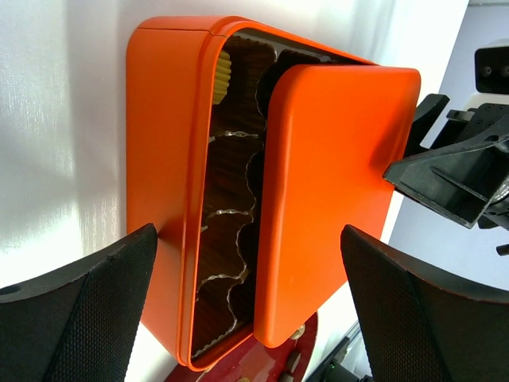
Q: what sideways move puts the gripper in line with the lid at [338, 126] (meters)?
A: right by 0.050
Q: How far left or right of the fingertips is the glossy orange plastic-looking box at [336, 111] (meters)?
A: right by 0.047
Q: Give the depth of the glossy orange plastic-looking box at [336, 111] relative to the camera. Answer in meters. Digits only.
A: 0.165
